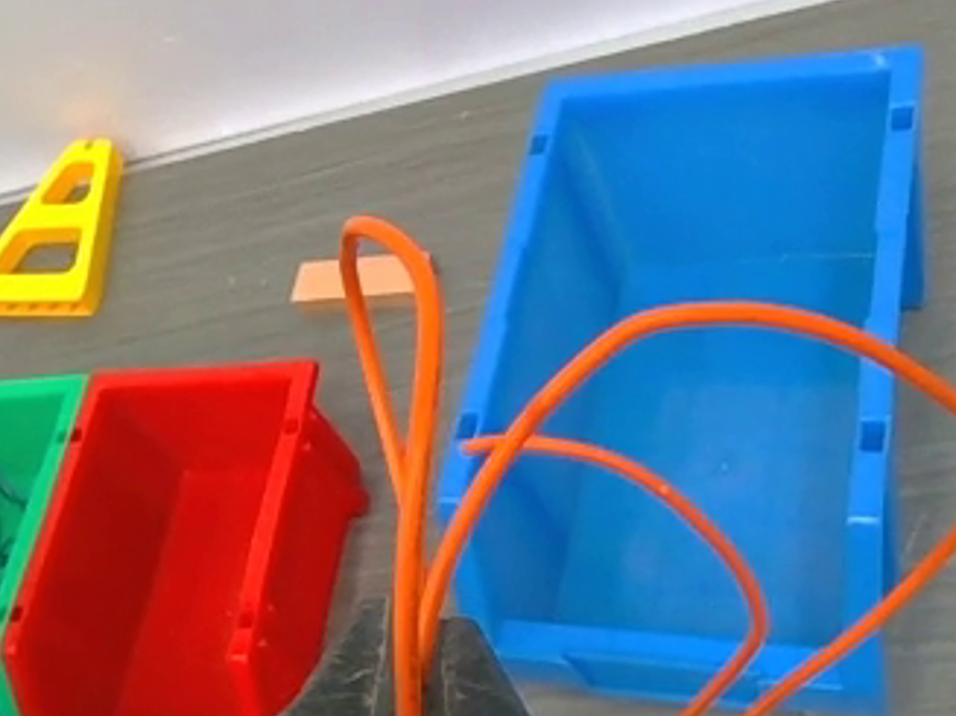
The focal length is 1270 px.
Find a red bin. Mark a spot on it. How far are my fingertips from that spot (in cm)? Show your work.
Where the fingertips would meet: pixel (413, 632), depth ≈ 14.9 cm
Red bin: pixel (171, 618), depth ≈ 60.6 cm
Forward = object depth − fingertip depth = 60.6 − 14.9 = 45.7 cm
Right of the fingertips ≈ -12.6 cm
Down from the fingertips ≈ 4.5 cm
Total distance = √(forward² + right² + down²) = √(45.7² + (-12.6)² + 4.5²) = 47.6 cm
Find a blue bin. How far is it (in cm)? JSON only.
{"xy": [720, 176], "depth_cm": 54.2}
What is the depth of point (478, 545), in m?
0.461
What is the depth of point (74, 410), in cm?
58.7
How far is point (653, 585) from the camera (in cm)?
52.5
